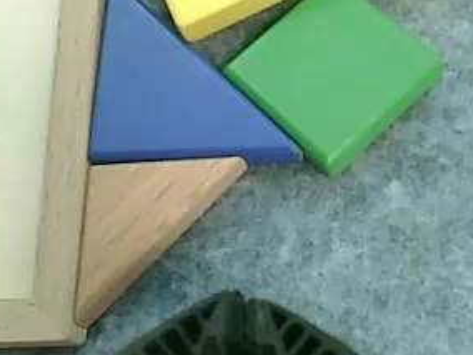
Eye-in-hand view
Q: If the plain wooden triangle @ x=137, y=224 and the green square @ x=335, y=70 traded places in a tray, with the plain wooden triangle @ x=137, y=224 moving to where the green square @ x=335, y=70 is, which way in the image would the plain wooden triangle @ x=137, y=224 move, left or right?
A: Right.
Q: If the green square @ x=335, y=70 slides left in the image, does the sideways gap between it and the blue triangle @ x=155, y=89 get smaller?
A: Yes.
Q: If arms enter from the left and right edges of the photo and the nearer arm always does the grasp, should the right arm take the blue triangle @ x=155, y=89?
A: No.
